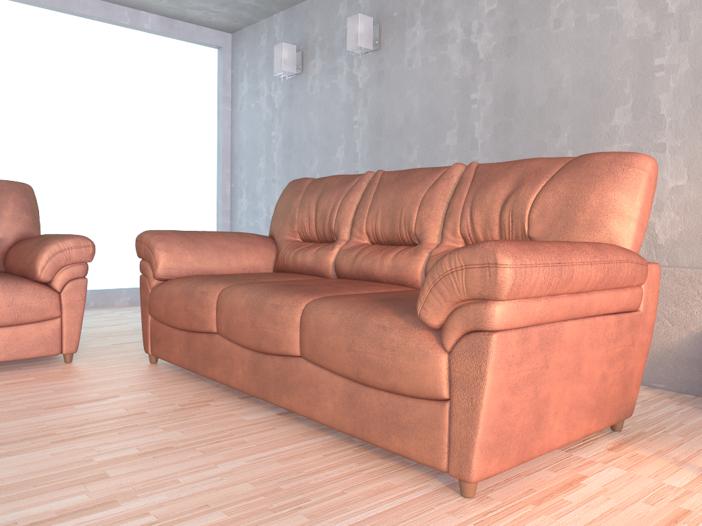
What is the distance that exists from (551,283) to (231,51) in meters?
4.88

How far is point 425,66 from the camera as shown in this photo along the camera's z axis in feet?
12.7

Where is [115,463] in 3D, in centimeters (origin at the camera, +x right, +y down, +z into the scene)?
(-67, 57, 172)

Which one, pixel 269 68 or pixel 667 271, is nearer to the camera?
pixel 667 271

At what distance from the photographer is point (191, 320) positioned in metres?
2.55

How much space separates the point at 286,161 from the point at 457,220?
2.89 metres

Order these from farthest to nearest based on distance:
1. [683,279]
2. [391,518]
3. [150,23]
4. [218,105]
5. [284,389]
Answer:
[218,105]
[150,23]
[683,279]
[284,389]
[391,518]

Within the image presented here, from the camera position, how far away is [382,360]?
168 cm

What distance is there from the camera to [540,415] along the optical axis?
1644 mm

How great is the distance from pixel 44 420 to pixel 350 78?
317cm

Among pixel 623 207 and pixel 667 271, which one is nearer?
pixel 623 207

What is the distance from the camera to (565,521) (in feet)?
4.67

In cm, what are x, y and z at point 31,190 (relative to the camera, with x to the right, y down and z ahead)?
(-185, -42, 352)

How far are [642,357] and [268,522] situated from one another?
1349 mm

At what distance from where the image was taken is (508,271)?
4.60ft

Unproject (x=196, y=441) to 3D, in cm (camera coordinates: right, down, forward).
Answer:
(-49, 56, 191)

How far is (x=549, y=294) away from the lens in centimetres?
154

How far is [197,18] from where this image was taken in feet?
17.2

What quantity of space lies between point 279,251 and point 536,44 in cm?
177

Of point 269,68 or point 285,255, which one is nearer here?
point 285,255

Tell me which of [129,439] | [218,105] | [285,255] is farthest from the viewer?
[218,105]

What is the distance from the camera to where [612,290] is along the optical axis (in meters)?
1.79

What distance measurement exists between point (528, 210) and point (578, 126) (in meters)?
1.20
